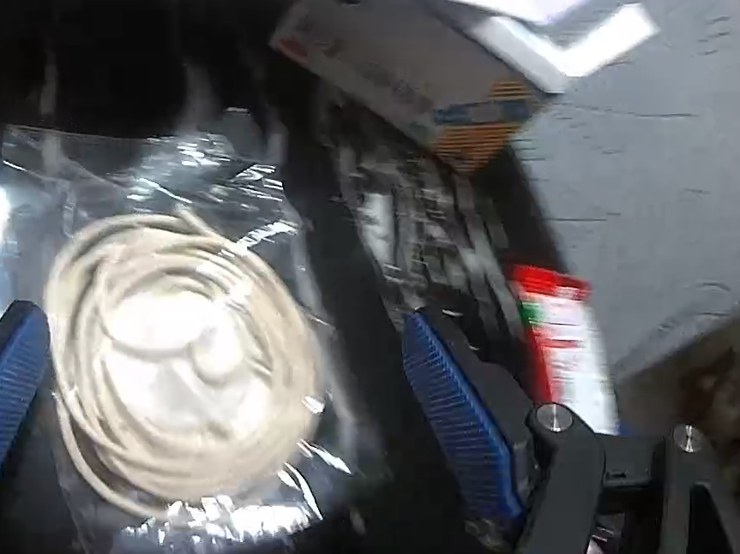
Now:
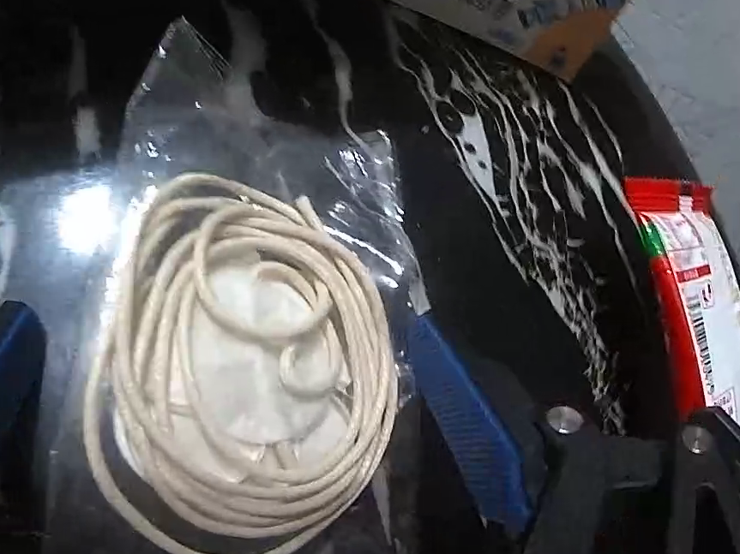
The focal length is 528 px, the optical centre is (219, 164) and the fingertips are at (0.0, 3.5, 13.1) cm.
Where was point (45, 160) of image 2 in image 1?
[12, 171]
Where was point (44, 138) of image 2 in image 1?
[12, 150]
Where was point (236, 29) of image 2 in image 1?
[191, 83]
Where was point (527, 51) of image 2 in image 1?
[435, 145]
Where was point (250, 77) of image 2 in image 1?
[198, 127]
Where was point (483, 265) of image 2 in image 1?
[366, 319]
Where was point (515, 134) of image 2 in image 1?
[409, 214]
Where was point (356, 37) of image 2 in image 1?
[290, 108]
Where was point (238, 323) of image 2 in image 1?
[185, 336]
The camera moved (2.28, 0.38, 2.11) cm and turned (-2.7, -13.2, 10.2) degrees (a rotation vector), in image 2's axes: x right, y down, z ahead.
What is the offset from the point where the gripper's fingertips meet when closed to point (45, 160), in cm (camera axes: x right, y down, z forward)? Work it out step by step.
Match in image 1: (12, 171)
Lens distortion: small
Without the rotation = (12, 171) rotated by (2.7, 13.2, -10.2) degrees = (144, 170)
Parallax in x = 144 - 45 = 99 px
Pixels from centre = 144 - 219 = -75 px
Depth = (focal length * move right - pixels from centre * move ahead) / parallax = (528 * 2.28 - (-75) * 2.11) / 99 = (1203.84 - (-158.25)) / 99 = 1362.09 / 99 = 13.8 cm
Right of the camera: about -4.7 cm
Down from the camera: about -0.1 cm
From the fingertips = (right, down, depth) - fingertips = (-4.7, -0.1, 13.8) - (0.0, 3.5, 13.1) = (-4.7, -3.6, 0.7) cm
Between the fingers? no
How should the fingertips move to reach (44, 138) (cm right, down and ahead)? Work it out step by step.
Match in image 1: (12, 150)
Lens distortion: small
Without the rotation = (12, 150) rotated by (2.7, 13.2, -10.2) degrees = (141, 151)
Parallax in x = 141 - 44 = 97 px
Pixels from centre = 141 - 219 = -78 px
Depth = (focal length * move right - pixels from centre * move ahead) / parallax = (528 * 2.28 - (-78) * 2.11) / 97 = (1203.84 - (-164.58)) / 97 = 1368.42 / 97 = 14.1 cm
Right of the camera: about -4.8 cm
Down from the camera: about -0.7 cm
From the fingertips = (right, down, depth) - fingertips = (-4.8, -0.7, 14.1) - (0.0, 3.5, 13.1) = (-4.8, -4.2, 1.0) cm
Between the fingers? no
